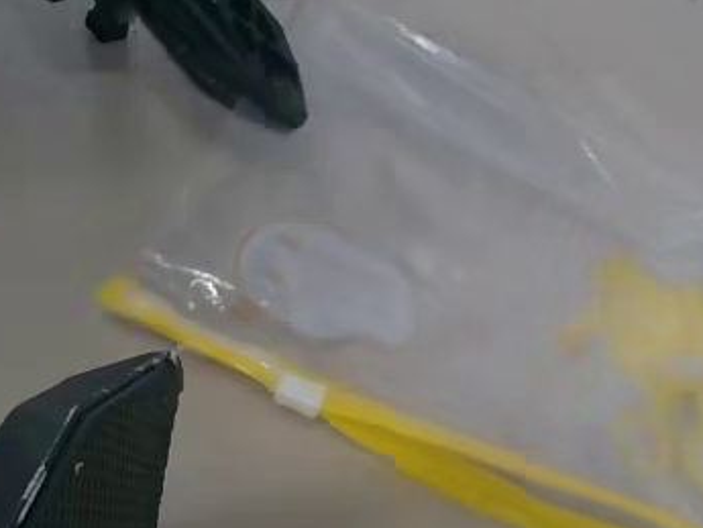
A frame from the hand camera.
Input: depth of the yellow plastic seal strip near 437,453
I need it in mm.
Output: 218
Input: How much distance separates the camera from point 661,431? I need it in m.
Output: 0.248
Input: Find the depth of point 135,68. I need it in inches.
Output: 11.1
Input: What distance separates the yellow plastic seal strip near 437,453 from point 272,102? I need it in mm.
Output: 123
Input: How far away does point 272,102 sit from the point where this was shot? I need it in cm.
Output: 26.3
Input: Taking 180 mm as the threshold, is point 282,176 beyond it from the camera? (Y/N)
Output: Y
